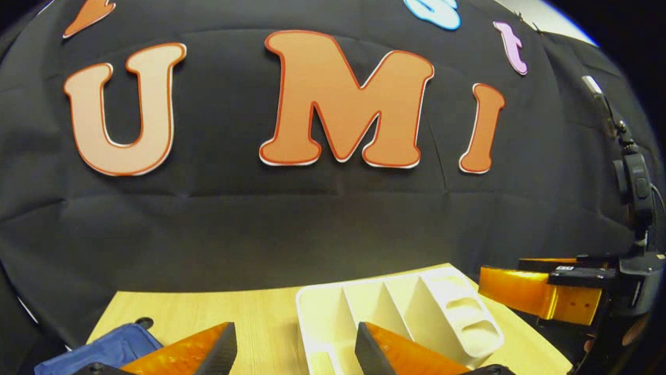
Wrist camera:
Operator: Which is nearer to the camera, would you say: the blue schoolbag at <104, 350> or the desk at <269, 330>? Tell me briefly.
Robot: The blue schoolbag, I think.
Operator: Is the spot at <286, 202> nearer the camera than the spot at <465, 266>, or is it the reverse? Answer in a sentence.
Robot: The spot at <286, 202> is closer to the camera.
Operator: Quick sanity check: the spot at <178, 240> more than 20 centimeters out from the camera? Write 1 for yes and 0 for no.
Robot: 1
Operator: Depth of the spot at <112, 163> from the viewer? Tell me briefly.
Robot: 40.4 centimeters or so.
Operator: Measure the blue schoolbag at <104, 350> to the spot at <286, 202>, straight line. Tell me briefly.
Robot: 55.3 centimeters
